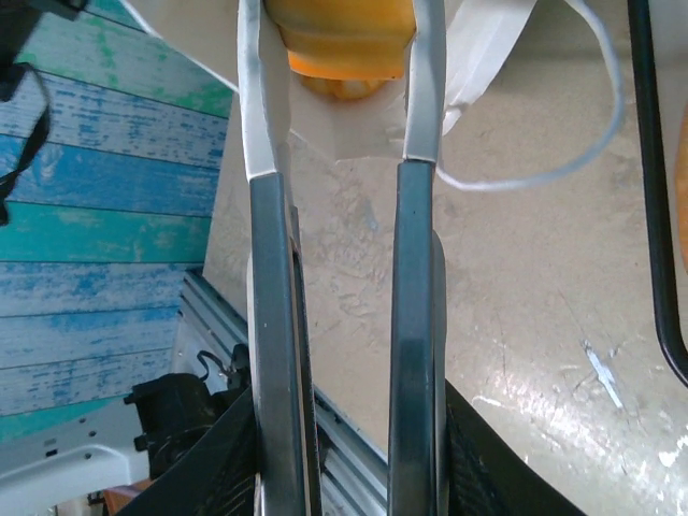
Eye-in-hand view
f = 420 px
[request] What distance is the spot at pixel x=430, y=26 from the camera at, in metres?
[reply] 0.091 m
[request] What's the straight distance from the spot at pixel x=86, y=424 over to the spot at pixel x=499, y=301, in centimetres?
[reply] 35.0 cm
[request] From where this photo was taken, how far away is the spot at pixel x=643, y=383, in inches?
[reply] 8.6 in
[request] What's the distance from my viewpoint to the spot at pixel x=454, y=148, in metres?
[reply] 0.310 m
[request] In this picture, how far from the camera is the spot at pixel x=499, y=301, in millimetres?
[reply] 281 mm
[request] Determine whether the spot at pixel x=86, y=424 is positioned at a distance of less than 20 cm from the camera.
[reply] No
